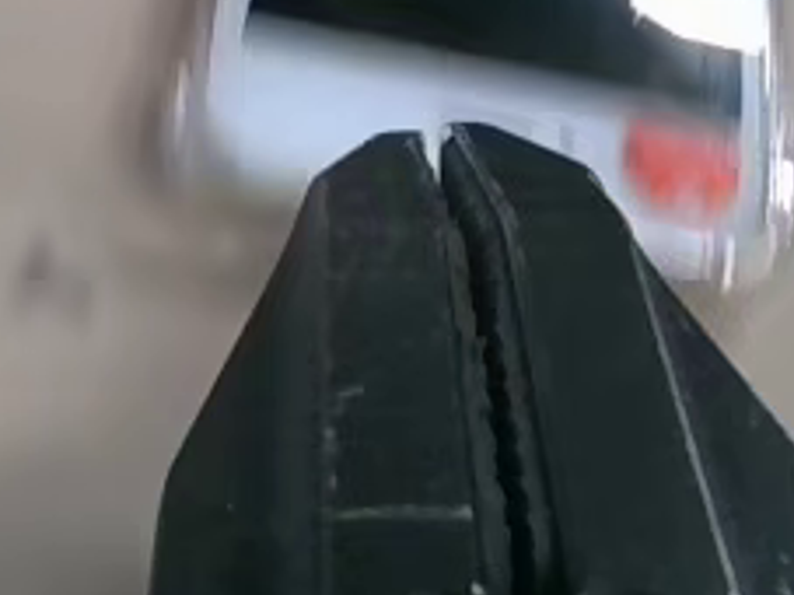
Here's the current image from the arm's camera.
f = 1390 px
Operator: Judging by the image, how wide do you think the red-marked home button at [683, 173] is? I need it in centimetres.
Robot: roughly 1.1 cm
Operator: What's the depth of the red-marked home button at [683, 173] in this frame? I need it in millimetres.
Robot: roughly 127 mm
